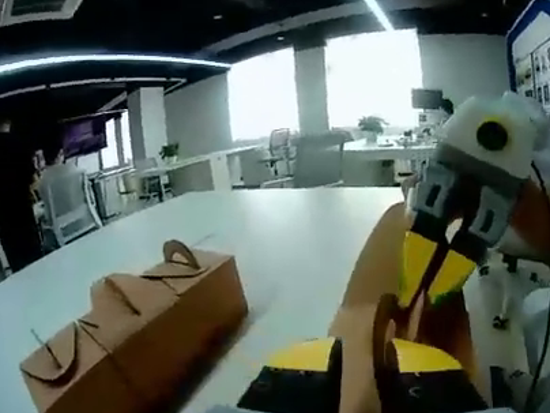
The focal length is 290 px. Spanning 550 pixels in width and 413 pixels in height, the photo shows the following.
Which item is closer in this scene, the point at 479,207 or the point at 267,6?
the point at 479,207

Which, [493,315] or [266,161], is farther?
[266,161]

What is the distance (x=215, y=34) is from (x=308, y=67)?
1.649 meters

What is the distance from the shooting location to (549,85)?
1632 millimetres

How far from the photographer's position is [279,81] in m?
4.718

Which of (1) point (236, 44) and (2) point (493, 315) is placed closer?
(2) point (493, 315)

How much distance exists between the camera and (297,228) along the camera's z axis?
0.651 metres

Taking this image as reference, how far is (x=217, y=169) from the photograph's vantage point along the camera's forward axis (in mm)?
3987

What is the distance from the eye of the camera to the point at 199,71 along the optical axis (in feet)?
17.398

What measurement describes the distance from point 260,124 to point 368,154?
10.718 ft

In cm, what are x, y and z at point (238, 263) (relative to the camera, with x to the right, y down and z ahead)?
(-6.8, 10.2, 51.7)

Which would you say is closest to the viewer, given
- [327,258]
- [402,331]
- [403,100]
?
[402,331]

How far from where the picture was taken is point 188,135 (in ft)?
19.092

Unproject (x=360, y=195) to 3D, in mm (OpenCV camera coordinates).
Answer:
(259, -33, 849)

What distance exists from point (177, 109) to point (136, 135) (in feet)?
3.596

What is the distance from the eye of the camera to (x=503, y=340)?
86.6 cm

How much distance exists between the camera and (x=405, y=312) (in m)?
0.136

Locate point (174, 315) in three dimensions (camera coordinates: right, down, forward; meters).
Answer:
(-0.104, 0.103, 0.257)

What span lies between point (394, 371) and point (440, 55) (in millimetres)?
4592

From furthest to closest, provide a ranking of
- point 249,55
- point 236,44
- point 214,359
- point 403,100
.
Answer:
point 249,55 > point 236,44 > point 403,100 > point 214,359

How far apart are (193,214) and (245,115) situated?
4.631 meters

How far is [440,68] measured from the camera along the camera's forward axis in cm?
336.5

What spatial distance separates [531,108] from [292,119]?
15.945 ft
